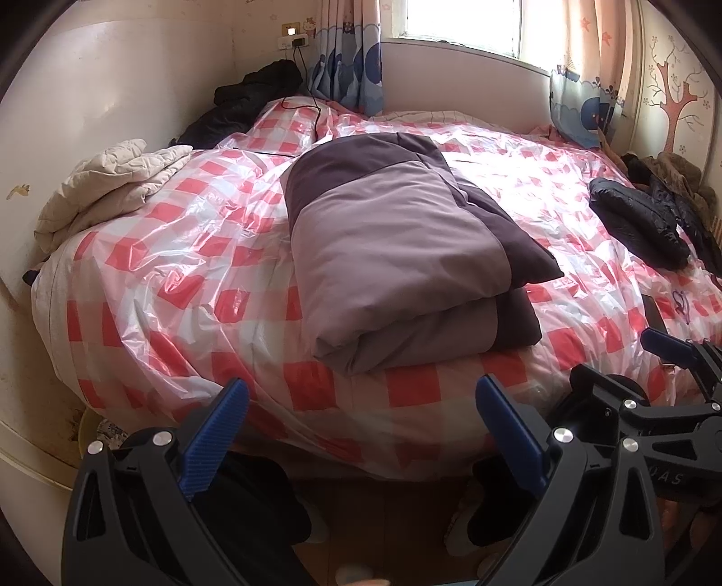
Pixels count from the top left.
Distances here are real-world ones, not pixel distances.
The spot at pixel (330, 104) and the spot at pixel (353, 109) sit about 11.8 centimeters from each other.
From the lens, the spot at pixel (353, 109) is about 103.9 centimeters away.
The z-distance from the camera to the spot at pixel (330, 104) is 97.4 centimeters.
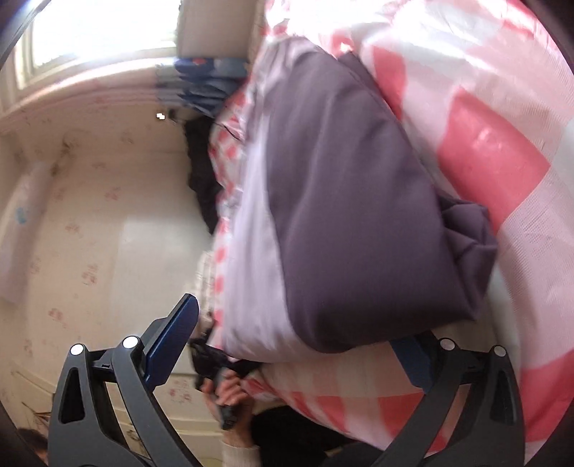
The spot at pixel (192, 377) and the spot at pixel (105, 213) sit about 103.1 centimeters from each other.
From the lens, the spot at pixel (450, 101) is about 7.8 centimeters away.
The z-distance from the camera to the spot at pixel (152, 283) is 91.8 centimeters.
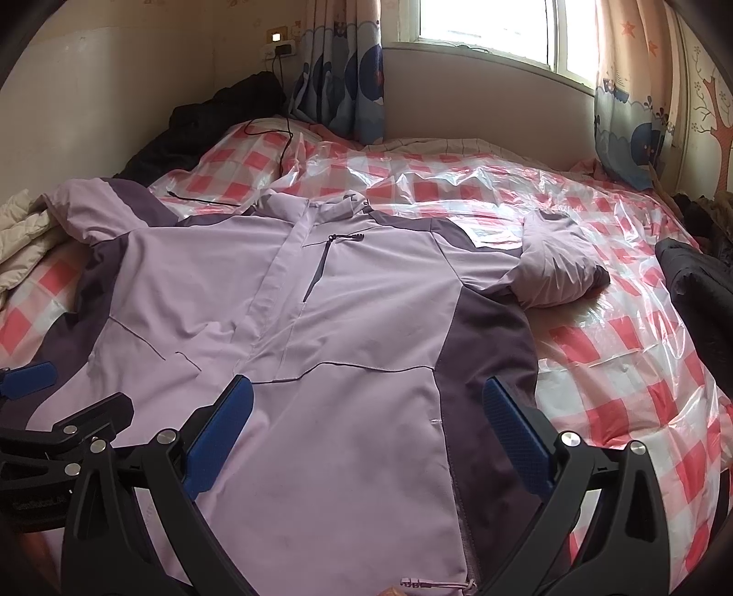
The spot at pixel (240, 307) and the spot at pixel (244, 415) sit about 21.7 centimeters from each other.
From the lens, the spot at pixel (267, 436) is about 17.1 centimeters away.
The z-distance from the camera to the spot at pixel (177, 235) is 31.3 centimeters.
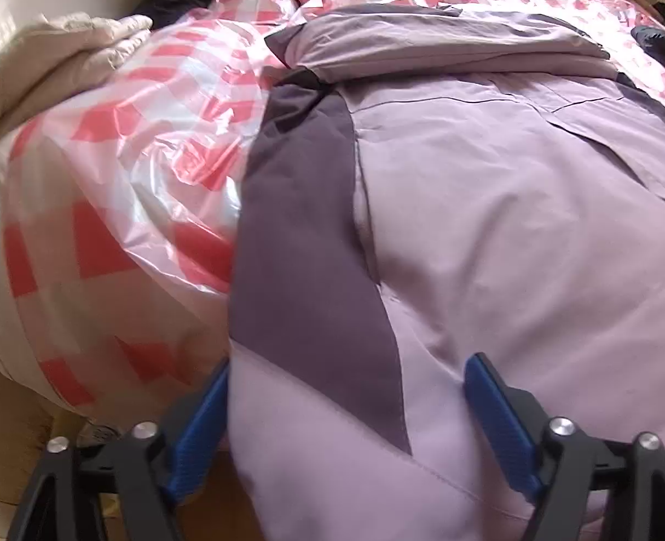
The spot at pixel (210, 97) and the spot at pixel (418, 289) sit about 31.4 centimeters from each other.
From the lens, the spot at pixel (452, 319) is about 13.7 centimeters away.
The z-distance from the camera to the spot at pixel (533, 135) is 21.4 centimeters.
